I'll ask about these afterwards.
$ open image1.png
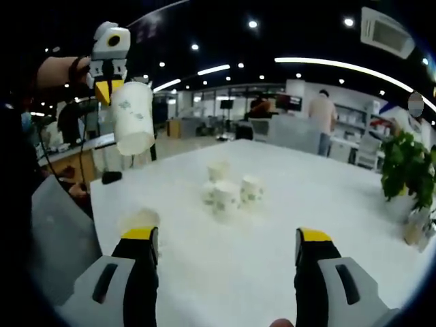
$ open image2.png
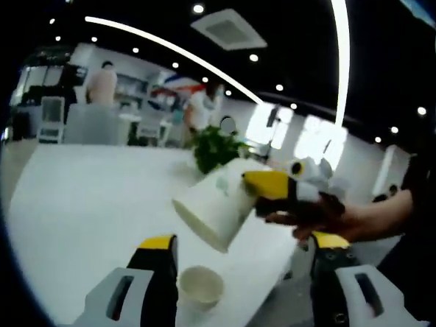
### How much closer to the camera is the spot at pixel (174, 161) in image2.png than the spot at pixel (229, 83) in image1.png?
411.1 cm

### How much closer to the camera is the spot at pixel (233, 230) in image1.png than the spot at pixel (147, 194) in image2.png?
29.4 cm

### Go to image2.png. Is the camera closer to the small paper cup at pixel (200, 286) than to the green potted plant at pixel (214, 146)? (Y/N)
Y

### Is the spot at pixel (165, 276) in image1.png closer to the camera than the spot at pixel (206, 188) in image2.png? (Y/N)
N

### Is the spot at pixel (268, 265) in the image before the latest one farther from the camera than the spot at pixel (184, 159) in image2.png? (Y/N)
N

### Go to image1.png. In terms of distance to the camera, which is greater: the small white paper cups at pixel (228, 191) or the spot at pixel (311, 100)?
The spot at pixel (311, 100)

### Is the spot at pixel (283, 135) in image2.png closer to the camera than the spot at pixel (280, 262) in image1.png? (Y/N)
N

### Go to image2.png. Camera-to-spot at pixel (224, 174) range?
14.7 cm

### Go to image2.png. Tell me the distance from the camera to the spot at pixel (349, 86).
221.1 cm

